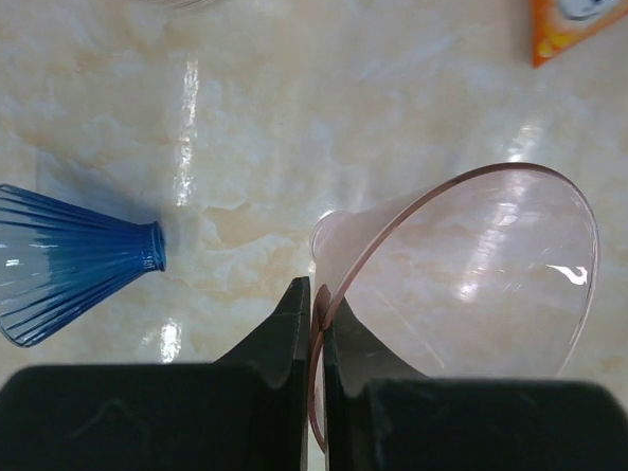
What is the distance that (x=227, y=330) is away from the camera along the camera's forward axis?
0.295 metres

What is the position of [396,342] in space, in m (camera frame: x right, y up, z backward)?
(0.056, -0.073, -0.281)

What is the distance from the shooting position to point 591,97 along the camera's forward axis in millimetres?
209

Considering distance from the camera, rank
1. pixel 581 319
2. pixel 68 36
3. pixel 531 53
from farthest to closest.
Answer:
1. pixel 581 319
2. pixel 68 36
3. pixel 531 53

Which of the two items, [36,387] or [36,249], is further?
[36,249]

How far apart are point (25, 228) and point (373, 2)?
0.698 ft

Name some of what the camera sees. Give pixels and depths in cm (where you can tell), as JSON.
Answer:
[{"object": "clear pink dripper", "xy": [467, 282]}, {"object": "blue ribbed dripper", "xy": [59, 260], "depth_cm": 22.4}]

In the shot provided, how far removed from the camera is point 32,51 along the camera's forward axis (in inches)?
9.23

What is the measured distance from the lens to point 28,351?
0.328 meters

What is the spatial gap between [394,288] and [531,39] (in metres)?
0.155

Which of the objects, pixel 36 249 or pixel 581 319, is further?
pixel 581 319

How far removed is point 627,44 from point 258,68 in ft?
0.599

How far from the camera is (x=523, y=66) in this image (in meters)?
0.207

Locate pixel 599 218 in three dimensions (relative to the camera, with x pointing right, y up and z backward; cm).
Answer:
(16.2, 1.0, -23.2)

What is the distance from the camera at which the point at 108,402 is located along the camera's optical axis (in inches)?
1.27

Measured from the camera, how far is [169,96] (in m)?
0.235

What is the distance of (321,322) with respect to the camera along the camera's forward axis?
106 millimetres

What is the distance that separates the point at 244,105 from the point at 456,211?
0.136 m
